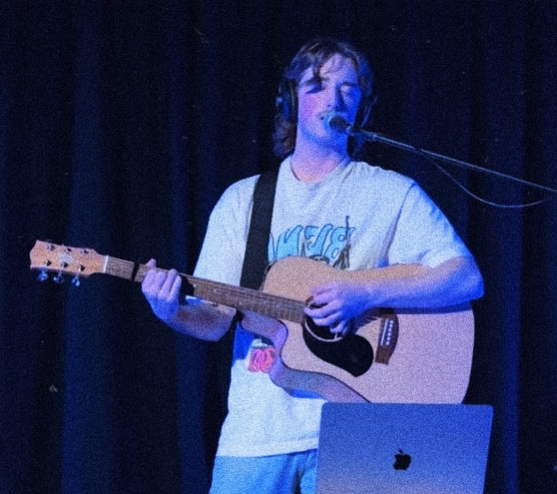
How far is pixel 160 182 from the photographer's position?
7.12 meters

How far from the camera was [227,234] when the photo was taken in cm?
607

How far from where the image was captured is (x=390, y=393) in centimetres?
584

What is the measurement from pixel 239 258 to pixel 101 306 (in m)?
0.79

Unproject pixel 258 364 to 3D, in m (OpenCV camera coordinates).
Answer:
(-0.06, 0.34, 5.73)

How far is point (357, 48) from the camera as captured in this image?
274 inches

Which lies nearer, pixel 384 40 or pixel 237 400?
pixel 237 400

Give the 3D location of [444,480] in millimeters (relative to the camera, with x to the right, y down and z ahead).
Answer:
(355, 499, 4263)

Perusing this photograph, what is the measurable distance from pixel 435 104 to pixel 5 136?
203cm

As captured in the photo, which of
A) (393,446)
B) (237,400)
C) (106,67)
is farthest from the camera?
(106,67)

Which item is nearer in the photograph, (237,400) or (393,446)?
(393,446)

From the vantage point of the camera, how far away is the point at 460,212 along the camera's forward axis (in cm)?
773

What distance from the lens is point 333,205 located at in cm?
605

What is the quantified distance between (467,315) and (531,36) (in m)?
2.39

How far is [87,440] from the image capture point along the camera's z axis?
21.5 feet

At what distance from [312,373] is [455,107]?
8.21 ft

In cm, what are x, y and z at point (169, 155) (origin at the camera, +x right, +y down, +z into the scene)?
(-39, -33, 714)

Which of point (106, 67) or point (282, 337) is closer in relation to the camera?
point (282, 337)

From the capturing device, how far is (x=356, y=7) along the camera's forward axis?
788cm

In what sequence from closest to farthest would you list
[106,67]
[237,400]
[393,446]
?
[393,446], [237,400], [106,67]

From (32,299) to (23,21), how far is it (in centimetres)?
94

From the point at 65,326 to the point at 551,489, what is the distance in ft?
7.34

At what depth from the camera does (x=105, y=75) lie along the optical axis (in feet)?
22.5
